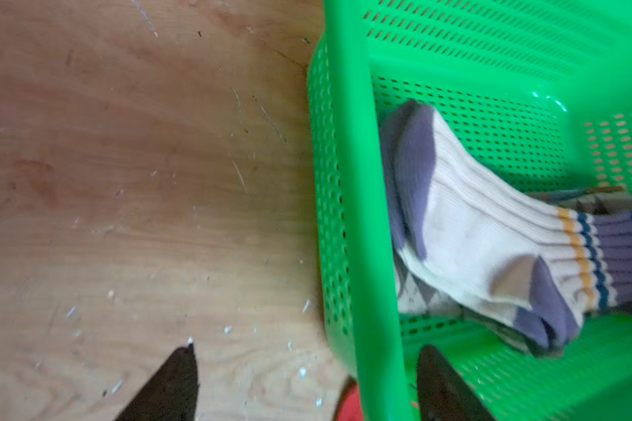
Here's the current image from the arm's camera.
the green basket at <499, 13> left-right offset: 13.5cm to the right
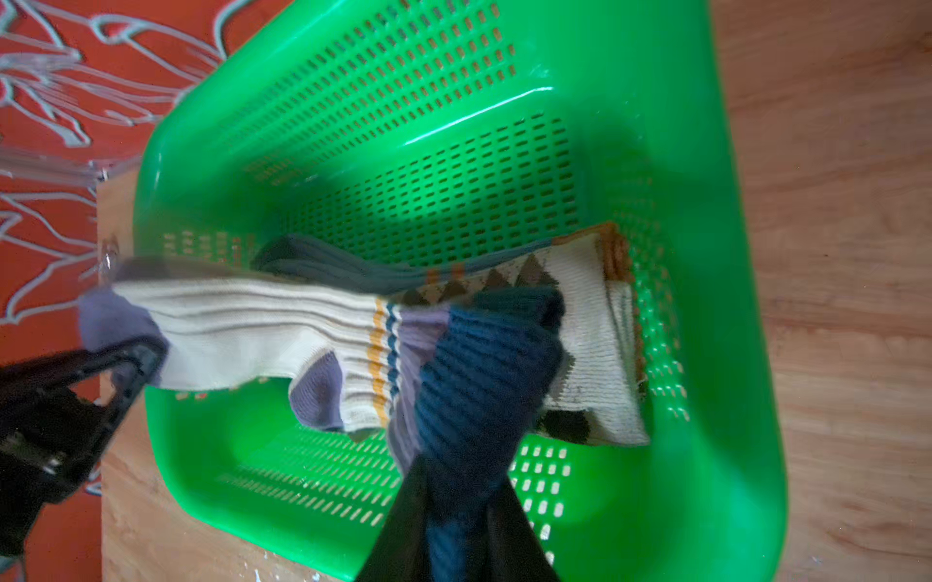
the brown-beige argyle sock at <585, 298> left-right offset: 5.9cm to the right
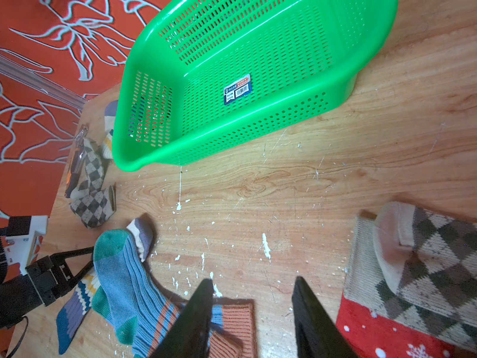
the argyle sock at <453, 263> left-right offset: 15.8cm to the right
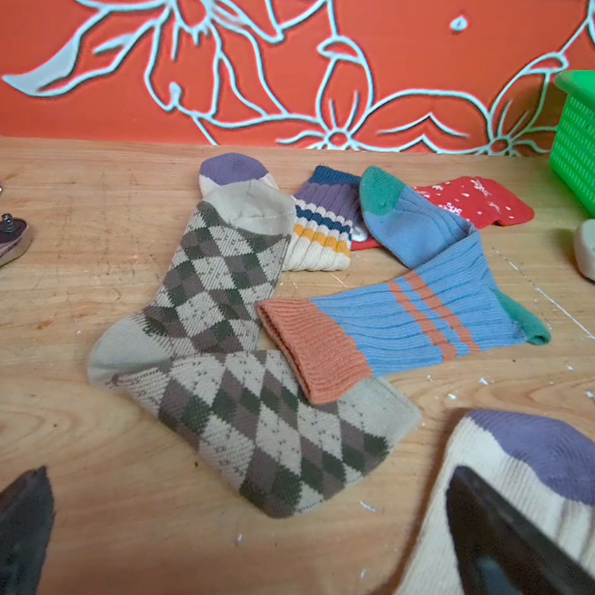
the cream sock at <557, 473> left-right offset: 15.1cm to the right
